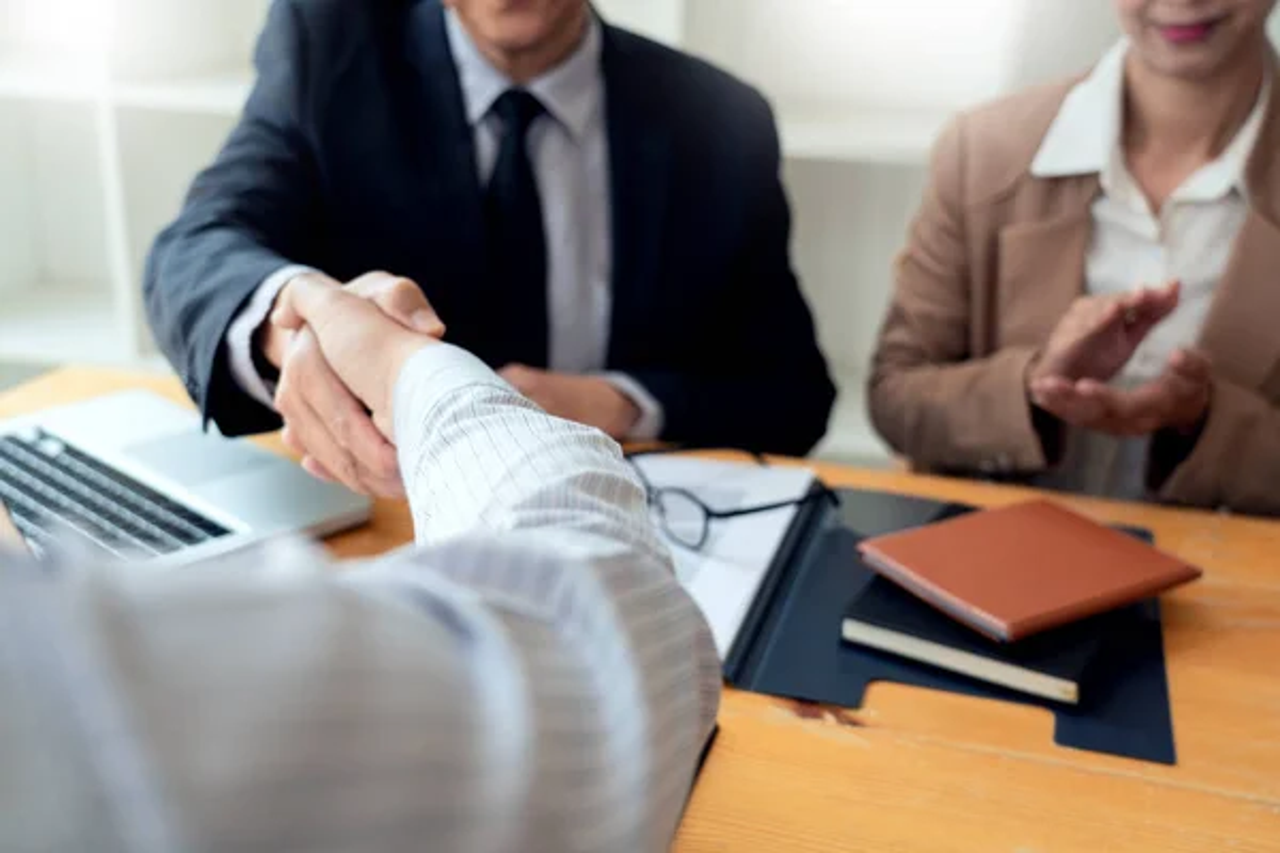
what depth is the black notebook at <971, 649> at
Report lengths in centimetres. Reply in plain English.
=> In camera coordinates, the black notebook at <971, 649> has a depth of 110.7 centimetres.
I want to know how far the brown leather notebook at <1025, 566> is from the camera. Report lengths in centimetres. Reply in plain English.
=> The z-distance from the camera to the brown leather notebook at <1025, 566> is 116.6 centimetres.
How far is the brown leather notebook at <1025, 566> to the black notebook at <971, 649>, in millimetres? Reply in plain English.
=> The estimated distance from the black notebook at <971, 649> to the brown leather notebook at <1025, 566> is 84 millimetres.
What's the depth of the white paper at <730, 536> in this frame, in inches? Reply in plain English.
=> In camera coordinates, the white paper at <730, 536> has a depth of 49.2 inches.
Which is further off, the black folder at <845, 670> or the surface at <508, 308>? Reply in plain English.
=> Between the black folder at <845, 670> and the surface at <508, 308>, the greater distance from the camera belongs to the surface at <508, 308>.
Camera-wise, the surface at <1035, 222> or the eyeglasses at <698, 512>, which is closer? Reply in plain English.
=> Between the surface at <1035, 222> and the eyeglasses at <698, 512>, the one closer to the camera is the eyeglasses at <698, 512>.
